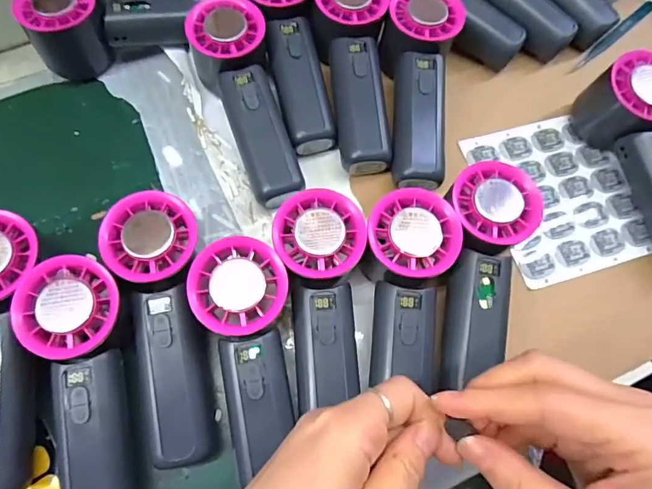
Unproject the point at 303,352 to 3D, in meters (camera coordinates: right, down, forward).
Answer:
(-0.014, 0.065, 0.270)

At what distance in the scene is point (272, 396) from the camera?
0.255m

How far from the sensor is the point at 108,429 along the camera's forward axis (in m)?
0.245

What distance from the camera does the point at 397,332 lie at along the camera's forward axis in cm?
27.2

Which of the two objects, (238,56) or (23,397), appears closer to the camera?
(23,397)

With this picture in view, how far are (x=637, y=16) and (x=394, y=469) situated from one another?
0.475 m

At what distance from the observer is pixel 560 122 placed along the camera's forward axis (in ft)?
1.257

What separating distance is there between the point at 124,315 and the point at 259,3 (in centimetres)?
24.8

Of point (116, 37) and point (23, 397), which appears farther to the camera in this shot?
point (116, 37)

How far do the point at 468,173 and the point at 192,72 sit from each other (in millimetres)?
233

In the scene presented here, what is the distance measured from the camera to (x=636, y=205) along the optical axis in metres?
0.358

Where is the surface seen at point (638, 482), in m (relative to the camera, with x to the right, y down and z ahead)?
(0.113, 0.086, 0.170)

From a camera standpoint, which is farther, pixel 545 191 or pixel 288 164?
pixel 545 191

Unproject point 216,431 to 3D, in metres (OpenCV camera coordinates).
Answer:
(-0.068, 0.115, 0.276)

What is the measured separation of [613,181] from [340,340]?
261mm

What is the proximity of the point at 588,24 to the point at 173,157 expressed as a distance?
364 mm

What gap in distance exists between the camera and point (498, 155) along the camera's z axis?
0.366 meters

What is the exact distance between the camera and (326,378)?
0.856 feet

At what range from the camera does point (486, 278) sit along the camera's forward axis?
28.7 centimetres

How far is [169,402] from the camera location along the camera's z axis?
0.827 ft

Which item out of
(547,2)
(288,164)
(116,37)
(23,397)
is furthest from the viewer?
(547,2)

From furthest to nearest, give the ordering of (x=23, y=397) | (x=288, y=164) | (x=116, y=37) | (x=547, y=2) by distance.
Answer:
(x=547, y=2), (x=116, y=37), (x=288, y=164), (x=23, y=397)

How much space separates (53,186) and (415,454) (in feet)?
0.992
